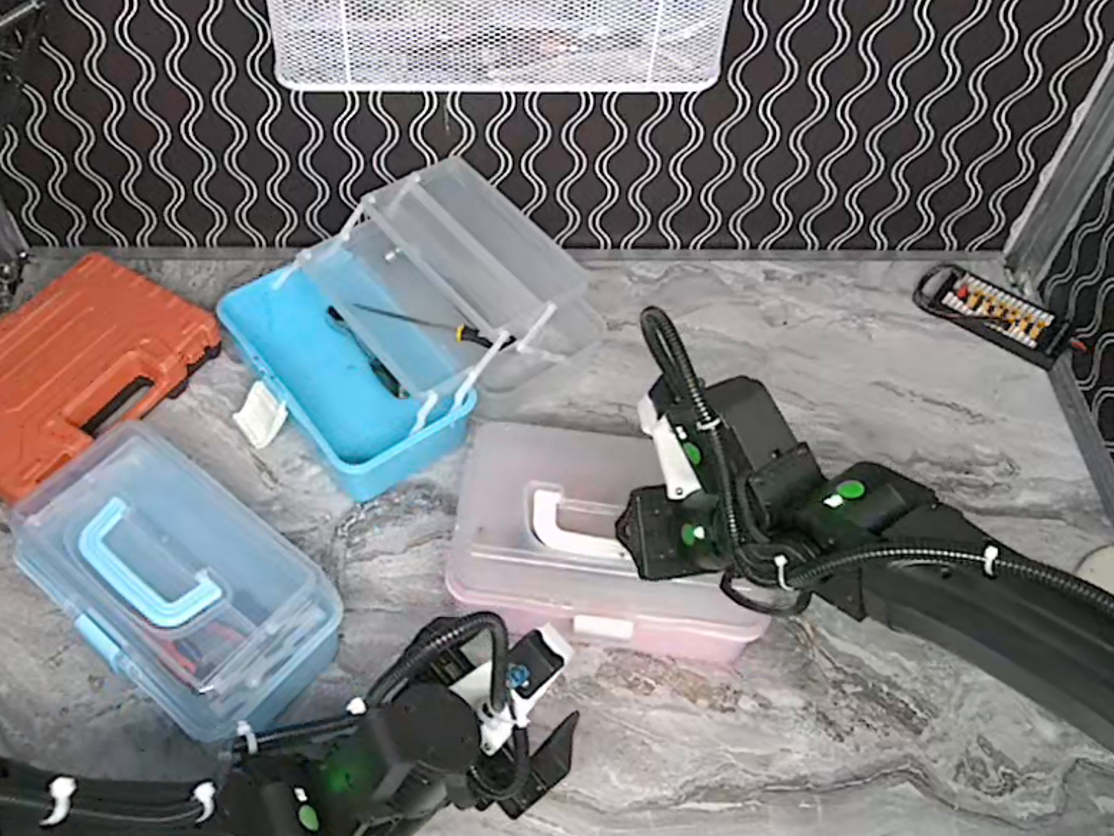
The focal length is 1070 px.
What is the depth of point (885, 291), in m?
1.198
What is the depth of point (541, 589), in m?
0.881
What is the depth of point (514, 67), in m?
0.916
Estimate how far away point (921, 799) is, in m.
0.852
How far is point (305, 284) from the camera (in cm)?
110.4
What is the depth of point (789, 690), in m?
0.913
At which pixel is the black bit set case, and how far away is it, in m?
(977, 304), 1.164 m
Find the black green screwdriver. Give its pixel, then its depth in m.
(342, 321), 1.060 m
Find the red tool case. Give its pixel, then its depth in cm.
(118, 342), 107.8 cm
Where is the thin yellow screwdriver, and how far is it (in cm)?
(463, 334), 104.2 cm
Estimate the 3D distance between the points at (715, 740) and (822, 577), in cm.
34.1
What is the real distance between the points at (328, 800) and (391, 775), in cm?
7.0
